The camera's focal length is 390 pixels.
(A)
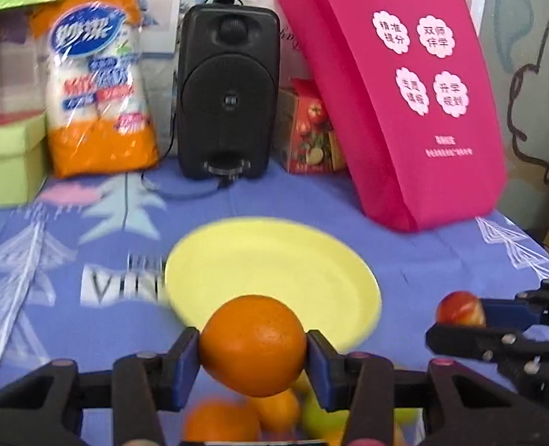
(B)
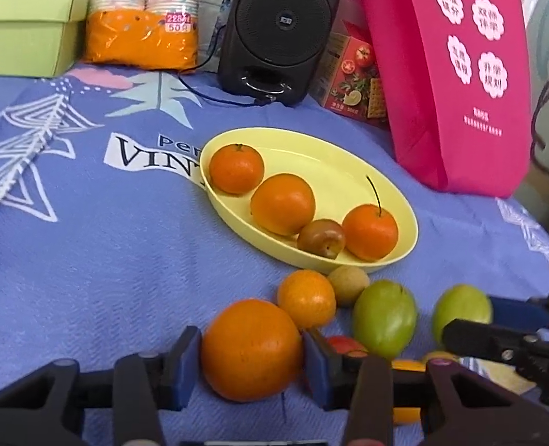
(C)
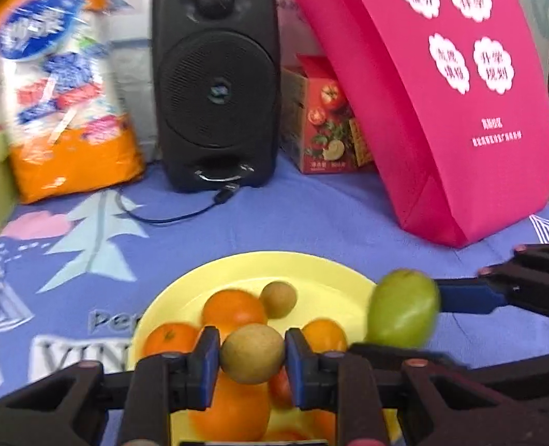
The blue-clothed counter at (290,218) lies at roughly thirty-nine centimetres from the camera.
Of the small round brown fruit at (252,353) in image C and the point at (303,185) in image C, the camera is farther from the point at (303,185) in image C.
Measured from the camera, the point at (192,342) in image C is twenty-two centimetres away.
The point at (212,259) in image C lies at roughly thirty-three centimetres from the camera.
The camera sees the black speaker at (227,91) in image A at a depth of forty-eight centimetres.
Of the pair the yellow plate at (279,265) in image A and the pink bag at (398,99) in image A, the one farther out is the pink bag.
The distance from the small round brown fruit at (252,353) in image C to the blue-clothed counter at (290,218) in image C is twenty-six centimetres.
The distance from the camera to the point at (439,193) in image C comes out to thirty-six centimetres.
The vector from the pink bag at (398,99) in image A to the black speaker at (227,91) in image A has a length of twenty-three centimetres.
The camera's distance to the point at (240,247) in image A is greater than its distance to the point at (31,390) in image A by thirty-four centimetres.
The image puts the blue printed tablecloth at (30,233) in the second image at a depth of nineteen centimetres.
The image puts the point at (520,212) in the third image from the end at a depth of one hundred eight centimetres.
